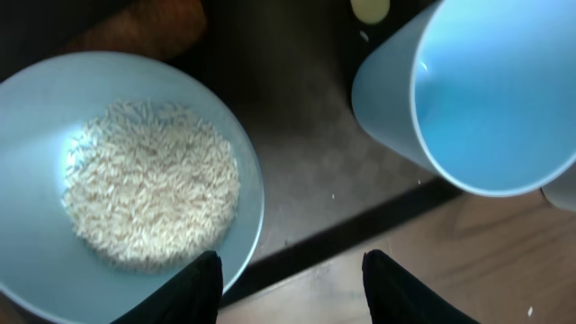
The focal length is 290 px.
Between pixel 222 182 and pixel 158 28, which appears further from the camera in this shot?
pixel 222 182

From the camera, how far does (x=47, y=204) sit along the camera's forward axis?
0.137 m

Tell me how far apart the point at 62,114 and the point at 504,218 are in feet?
0.891

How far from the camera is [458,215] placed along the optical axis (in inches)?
7.93

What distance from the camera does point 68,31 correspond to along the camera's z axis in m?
0.146

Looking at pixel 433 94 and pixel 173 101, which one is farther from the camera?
pixel 433 94

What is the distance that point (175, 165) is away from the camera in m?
0.153

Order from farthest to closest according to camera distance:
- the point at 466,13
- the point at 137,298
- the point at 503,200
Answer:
1. the point at 503,200
2. the point at 137,298
3. the point at 466,13

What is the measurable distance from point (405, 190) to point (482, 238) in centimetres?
7.6

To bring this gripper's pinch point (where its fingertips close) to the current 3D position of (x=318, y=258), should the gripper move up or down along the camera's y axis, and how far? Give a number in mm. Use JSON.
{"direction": "down", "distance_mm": 26}

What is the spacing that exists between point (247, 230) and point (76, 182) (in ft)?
0.297

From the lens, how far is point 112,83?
0.401 ft

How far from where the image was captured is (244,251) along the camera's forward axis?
0.132 meters

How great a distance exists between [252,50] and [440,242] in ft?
0.582

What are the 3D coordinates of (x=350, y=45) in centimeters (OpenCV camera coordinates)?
(3.4, -6.7, 16.7)

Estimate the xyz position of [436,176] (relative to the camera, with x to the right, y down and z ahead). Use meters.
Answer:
(0.096, 0.009, 0.191)

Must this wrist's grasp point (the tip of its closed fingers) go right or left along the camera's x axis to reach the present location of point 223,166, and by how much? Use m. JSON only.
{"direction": "left", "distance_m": 0.033}

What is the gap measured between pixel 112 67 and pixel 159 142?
46 mm

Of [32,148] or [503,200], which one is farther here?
[503,200]

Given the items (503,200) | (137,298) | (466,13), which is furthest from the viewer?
(503,200)

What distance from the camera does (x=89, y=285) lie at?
5.61 inches

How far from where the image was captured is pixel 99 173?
148 mm

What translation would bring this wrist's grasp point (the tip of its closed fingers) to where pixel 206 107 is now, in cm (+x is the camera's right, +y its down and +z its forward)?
(-3.6, -5.8, 3.3)

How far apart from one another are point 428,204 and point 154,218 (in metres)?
0.165

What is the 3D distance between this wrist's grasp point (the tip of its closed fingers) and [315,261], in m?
0.091

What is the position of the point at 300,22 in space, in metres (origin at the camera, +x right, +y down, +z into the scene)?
(0.005, -0.078, 0.161)

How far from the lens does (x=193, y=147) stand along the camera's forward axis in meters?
0.149
